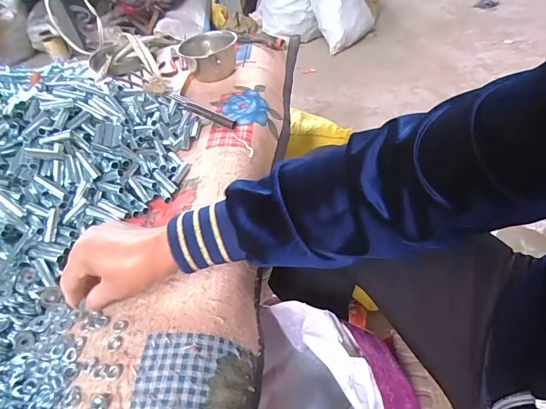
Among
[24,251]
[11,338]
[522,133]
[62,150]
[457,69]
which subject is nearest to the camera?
[522,133]

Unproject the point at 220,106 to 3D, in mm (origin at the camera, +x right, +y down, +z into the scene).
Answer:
(-95, -179, 680)

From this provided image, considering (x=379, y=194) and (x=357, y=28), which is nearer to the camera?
(x=379, y=194)

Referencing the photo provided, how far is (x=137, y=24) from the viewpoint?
2309 mm

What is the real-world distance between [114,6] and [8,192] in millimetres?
2187

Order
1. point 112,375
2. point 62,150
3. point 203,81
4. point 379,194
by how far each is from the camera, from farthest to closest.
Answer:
point 203,81
point 62,150
point 112,375
point 379,194

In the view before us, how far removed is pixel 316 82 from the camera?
5.998 ft

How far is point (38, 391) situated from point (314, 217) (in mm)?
293

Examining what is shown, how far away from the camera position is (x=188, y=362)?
332 mm

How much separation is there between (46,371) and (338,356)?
11.57 inches

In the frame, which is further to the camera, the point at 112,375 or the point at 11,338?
the point at 11,338

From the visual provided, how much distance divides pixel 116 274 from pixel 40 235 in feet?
0.61

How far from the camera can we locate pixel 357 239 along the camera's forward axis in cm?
32.6

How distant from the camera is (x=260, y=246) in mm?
326

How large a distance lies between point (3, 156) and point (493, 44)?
7.164 feet

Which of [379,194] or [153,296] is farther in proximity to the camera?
[153,296]

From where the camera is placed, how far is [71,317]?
0.39 metres

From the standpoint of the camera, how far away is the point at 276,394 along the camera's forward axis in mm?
496

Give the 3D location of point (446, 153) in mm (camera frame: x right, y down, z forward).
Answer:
(124, -36, 268)

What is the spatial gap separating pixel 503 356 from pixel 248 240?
0.738 ft

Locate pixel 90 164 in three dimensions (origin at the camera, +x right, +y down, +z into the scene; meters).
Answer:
(-0.252, -0.056, 0.516)

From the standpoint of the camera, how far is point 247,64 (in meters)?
0.80

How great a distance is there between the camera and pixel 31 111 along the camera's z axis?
20.60 inches
